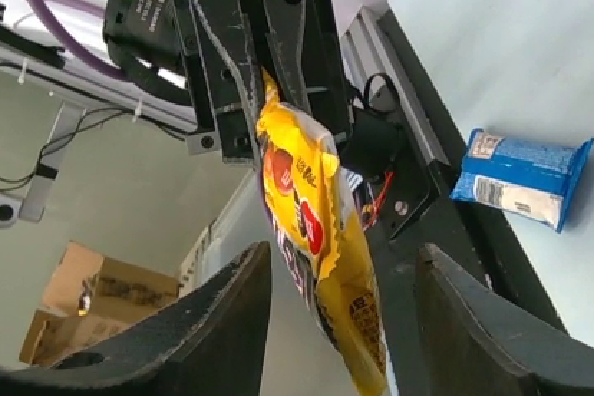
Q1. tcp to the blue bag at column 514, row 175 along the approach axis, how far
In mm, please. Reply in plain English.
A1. Along the tool axis, the blue bag at column 514, row 175 sits beyond the tool tip by 179 mm.

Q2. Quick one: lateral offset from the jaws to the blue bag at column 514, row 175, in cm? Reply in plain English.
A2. Measured sideways from the fingers, the position of the blue bag at column 514, row 175 is 12.2 cm right.

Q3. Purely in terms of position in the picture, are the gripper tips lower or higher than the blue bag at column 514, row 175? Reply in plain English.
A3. In the picture, the gripper tips appear lower than the blue bag at column 514, row 175.

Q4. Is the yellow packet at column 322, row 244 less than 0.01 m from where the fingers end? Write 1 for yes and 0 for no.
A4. 0

